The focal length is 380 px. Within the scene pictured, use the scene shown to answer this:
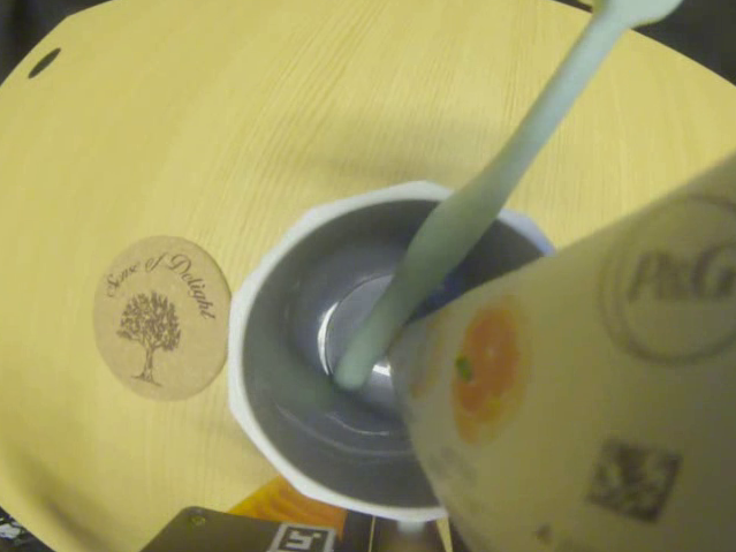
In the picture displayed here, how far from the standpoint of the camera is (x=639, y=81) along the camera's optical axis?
0.590 ft

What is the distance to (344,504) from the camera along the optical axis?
67 mm

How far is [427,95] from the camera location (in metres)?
0.186

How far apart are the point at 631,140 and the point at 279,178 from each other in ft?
0.690

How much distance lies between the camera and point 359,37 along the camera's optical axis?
7.78 inches

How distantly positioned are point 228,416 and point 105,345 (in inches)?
3.53

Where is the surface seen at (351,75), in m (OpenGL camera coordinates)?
(-0.013, 0.135, -0.191)

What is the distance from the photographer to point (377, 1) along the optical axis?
0.206 meters

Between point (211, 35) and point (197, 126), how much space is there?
111 millimetres

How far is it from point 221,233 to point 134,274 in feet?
0.197

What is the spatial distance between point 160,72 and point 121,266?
0.552 feet

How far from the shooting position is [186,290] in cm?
17.2

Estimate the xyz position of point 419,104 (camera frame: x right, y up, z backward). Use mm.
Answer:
(26, 108, -185)

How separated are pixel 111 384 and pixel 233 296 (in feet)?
0.339

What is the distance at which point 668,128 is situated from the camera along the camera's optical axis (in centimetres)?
17.1

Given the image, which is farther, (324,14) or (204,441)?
(324,14)

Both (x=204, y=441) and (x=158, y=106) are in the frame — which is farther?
(x=158, y=106)

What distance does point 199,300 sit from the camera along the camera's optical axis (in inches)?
6.73

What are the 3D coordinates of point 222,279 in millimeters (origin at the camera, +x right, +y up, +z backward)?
(-72, -2, -173)

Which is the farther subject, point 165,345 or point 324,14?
point 324,14

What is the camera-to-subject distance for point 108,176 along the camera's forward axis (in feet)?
0.622
